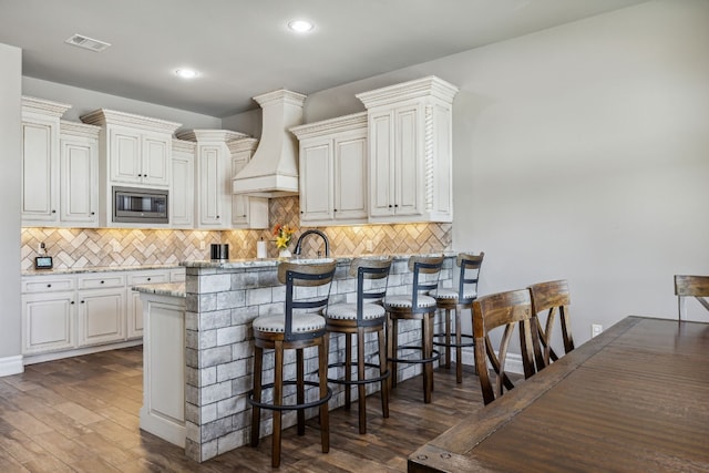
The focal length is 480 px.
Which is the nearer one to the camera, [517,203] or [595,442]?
[595,442]

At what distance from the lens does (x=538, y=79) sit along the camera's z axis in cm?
401

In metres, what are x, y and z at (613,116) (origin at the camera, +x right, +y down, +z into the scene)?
(1.99, -0.92, 3.65)

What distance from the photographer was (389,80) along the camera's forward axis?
500 cm

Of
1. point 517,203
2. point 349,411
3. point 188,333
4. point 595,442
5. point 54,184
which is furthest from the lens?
point 54,184

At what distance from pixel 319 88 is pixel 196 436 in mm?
4095

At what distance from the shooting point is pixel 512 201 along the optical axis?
415cm

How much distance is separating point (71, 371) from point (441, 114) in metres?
4.13

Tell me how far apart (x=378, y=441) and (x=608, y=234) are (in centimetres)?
238

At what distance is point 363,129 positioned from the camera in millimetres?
4852

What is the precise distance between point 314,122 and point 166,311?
11.0 feet

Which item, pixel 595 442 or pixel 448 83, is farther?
pixel 448 83

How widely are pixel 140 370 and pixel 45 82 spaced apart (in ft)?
11.0

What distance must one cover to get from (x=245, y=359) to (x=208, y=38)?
2.85 metres

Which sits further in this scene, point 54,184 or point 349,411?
point 54,184

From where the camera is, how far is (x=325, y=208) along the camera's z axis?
5.23 meters

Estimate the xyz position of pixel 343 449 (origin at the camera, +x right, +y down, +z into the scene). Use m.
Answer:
(-0.06, 1.19, 2.65)

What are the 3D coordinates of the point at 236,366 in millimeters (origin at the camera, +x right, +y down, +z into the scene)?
(-671, 737, 2703)

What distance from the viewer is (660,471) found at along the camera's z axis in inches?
30.9

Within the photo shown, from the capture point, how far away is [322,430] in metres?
2.61

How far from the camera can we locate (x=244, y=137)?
20.6 feet

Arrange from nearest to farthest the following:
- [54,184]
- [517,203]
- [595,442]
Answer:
[595,442] < [517,203] < [54,184]

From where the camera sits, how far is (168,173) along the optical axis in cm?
584
